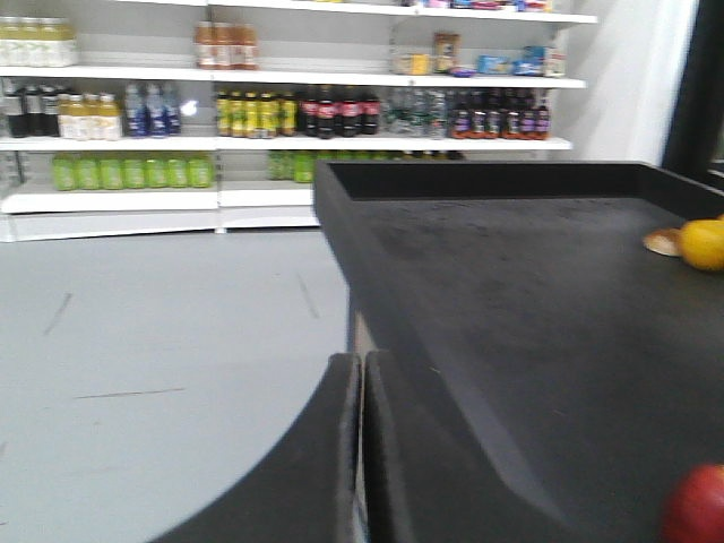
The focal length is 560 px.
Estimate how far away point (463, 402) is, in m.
0.437
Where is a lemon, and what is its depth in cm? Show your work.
Pixel: (703, 236)
Opposite edges: (701, 220), (701, 269)
Size in the image = 269 - 220 = 49 px
Actual size ~ 7.8 cm
Depth = focal length * actual size / size in the image = 560 * 7.8 / 49 = 89.1 cm
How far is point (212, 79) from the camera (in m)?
2.470
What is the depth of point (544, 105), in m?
2.863
